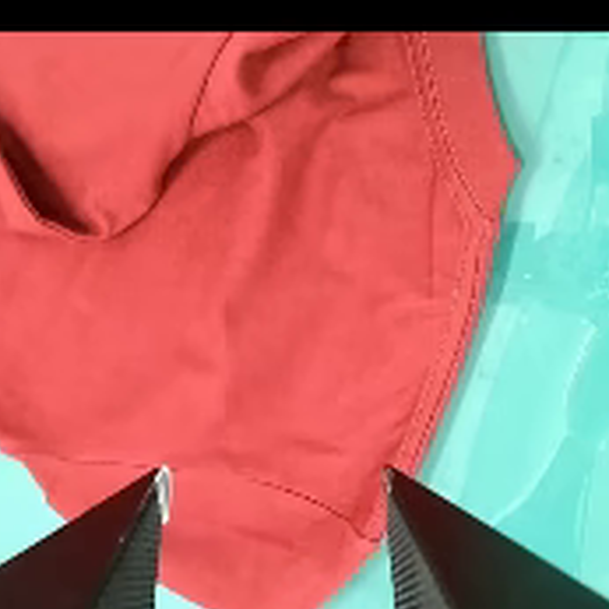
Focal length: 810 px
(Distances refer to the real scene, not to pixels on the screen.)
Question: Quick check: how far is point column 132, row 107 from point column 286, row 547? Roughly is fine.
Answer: 22 cm

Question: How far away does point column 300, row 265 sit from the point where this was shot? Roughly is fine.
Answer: 37 cm

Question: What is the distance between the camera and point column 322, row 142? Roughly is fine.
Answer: 36 cm

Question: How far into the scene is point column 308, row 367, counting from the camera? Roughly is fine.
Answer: 38 cm

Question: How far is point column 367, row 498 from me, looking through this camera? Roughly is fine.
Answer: 38 cm

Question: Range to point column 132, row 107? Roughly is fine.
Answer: 36 cm

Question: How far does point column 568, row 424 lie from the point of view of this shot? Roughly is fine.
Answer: 35 cm

